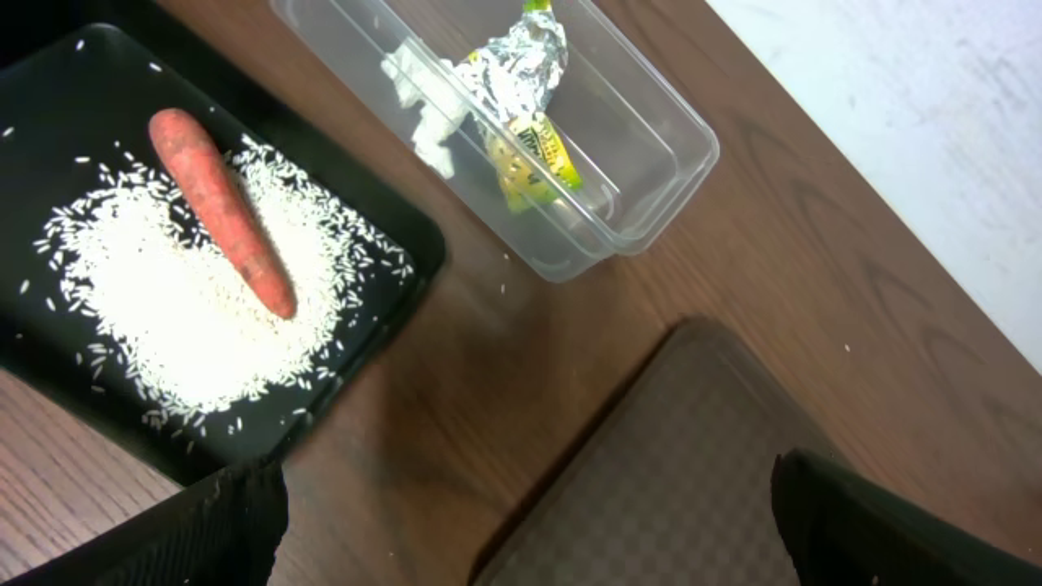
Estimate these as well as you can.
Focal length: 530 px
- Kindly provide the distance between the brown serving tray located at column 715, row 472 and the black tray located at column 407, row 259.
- approx. 27.0 centimeters
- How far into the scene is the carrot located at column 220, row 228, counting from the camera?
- approx. 29.0 centimeters
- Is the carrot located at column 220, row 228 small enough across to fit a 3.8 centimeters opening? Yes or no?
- yes
